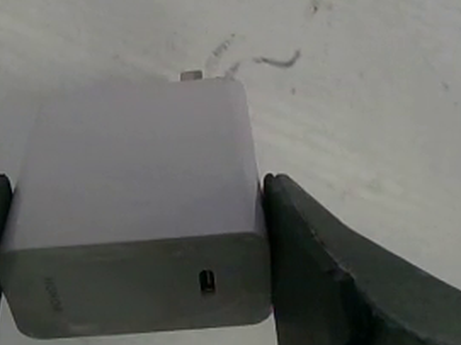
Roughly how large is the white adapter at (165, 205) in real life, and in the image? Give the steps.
Actual size ≈ 5.0 cm
Edge pixels: (8, 217), (259, 198)
Apparent size = √((259 − 8)² + (217 − 198)²) = 252 px
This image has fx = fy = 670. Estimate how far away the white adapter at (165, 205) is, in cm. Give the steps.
Depth = focal length × actual size / apparent size = 670 × 5.0 / 252 = 13.3 cm
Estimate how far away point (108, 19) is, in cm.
21.7
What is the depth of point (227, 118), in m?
0.158
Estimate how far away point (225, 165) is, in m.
0.142
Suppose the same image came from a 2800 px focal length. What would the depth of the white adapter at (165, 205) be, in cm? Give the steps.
Depth = focal length × actual size / apparent size = 2800 × 5.0 / 252 = 55.6 cm
